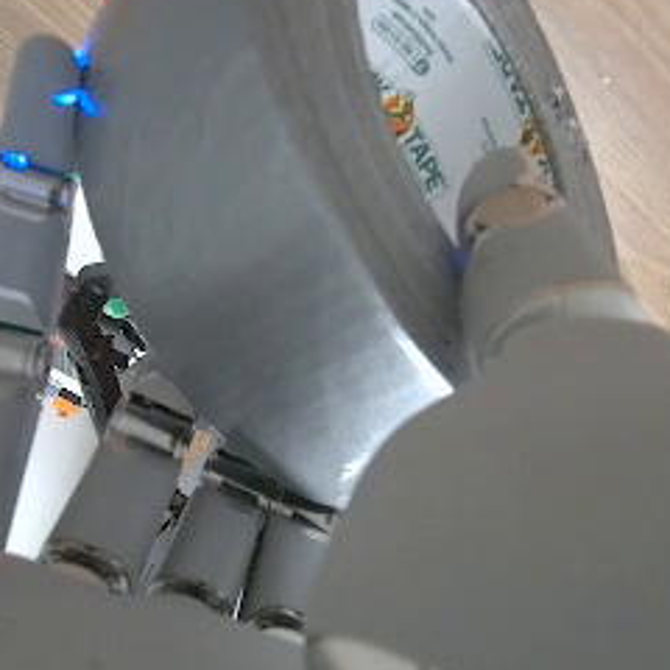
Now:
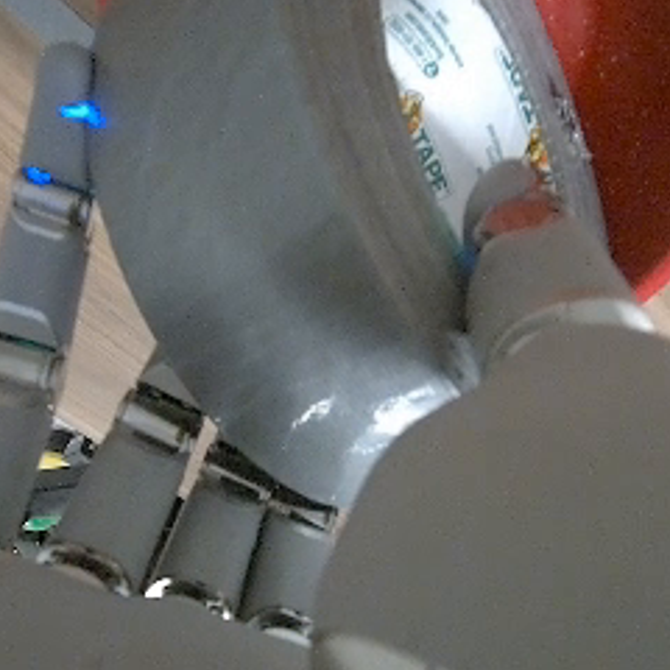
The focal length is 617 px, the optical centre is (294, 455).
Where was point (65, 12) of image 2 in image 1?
out of view
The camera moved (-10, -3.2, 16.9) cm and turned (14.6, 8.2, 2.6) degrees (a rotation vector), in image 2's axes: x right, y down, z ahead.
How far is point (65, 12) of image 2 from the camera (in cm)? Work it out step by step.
In image 1: out of view, so can't triangulate
Estimated depth ≈ 21.5 cm
